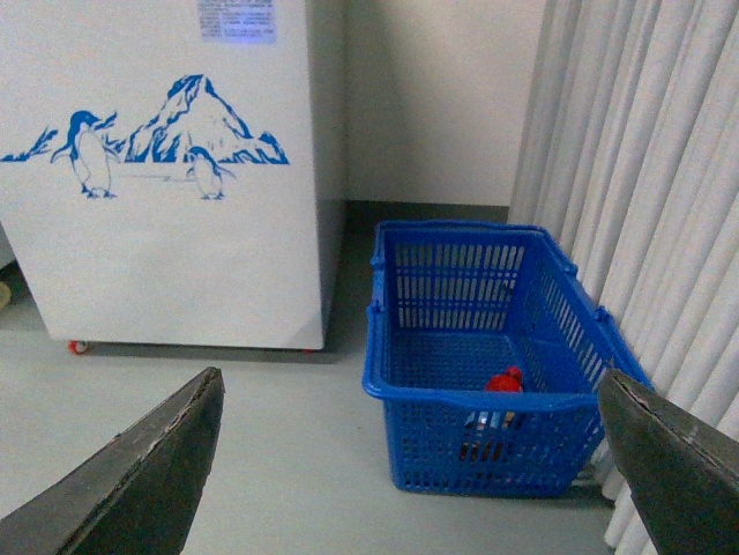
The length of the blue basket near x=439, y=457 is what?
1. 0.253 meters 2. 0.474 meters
2.
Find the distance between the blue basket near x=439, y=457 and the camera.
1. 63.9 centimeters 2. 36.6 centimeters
1.
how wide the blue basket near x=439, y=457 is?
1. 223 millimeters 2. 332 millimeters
2.
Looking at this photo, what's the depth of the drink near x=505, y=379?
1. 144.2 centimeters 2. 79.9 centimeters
2.
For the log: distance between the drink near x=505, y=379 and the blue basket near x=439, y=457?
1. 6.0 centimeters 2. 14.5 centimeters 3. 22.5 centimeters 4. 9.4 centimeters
3.
